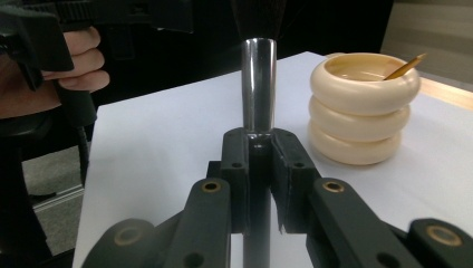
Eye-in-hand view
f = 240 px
To pick up the silver ferrule, how wide is it across? Somewhere near 0.4 inches.
The silver ferrule — real length? Approximately 1.2 inches.
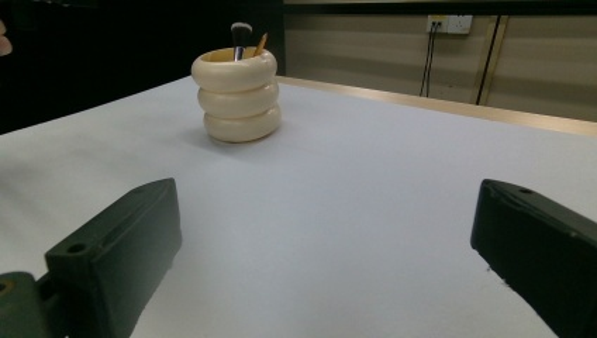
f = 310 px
To pick up the cream ribbed holder, how wide is it across? Somewhere near 3.8 inches.
